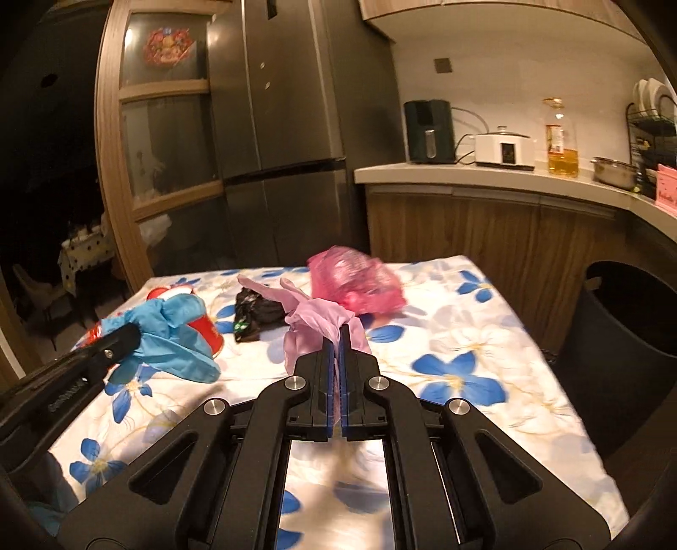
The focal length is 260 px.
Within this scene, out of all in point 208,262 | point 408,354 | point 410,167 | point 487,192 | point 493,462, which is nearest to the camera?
point 493,462

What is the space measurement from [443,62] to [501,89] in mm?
325

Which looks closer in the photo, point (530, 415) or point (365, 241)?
point (530, 415)

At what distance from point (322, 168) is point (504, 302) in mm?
693

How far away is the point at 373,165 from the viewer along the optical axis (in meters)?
0.980

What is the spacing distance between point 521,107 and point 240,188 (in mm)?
1417

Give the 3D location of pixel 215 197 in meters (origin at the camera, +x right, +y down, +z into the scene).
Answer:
(-0.641, -0.384, 1.235)

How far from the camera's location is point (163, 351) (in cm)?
13.4

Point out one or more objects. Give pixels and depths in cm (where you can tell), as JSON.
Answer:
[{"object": "pale pink glove", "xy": [313, 322], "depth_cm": 12.2}, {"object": "black wrapper", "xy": [256, 313], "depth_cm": 29.8}, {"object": "pink mesh bag", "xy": [356, 279]}, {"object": "dark bin", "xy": [622, 360]}]

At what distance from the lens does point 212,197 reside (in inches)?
48.34

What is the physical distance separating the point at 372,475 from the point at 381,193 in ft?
2.790

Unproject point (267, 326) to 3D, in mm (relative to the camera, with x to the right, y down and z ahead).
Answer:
(-87, 73, 316)

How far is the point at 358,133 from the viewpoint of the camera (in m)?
0.865

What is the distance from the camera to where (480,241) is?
730mm

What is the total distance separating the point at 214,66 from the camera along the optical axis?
2.880ft

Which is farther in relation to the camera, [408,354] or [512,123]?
[512,123]

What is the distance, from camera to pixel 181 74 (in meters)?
0.892

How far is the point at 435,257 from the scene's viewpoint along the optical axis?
84.7 cm
